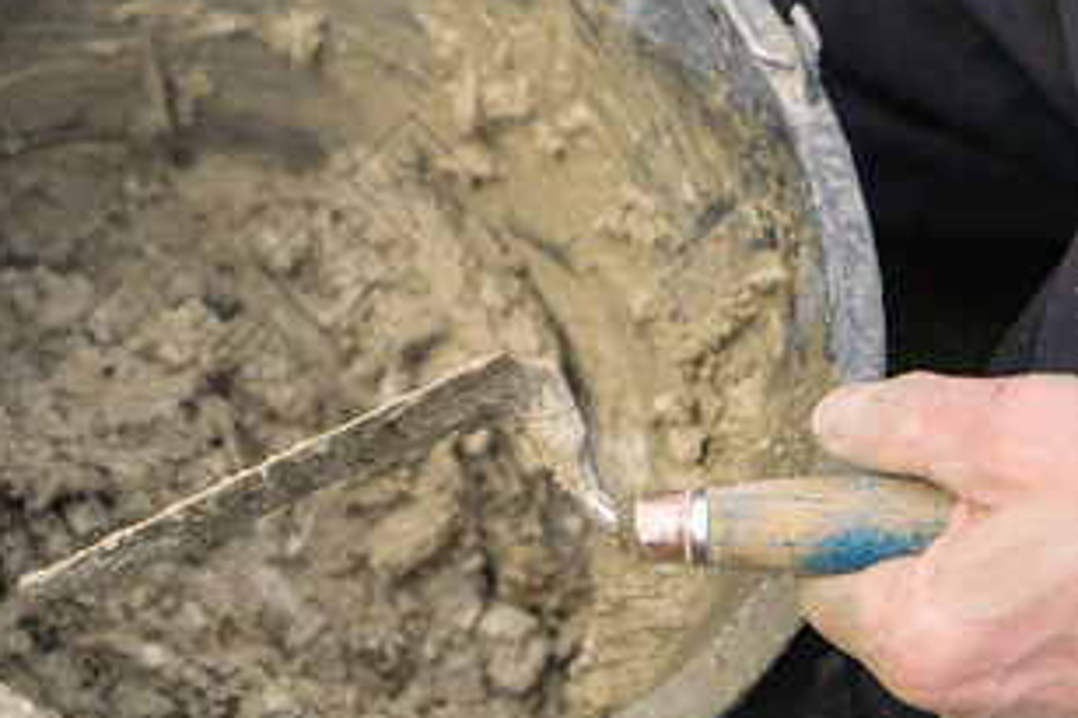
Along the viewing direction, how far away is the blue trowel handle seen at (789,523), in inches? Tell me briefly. Around 24.1 inches.
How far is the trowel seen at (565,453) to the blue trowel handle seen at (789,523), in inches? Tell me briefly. Straight line: 3.6 inches.
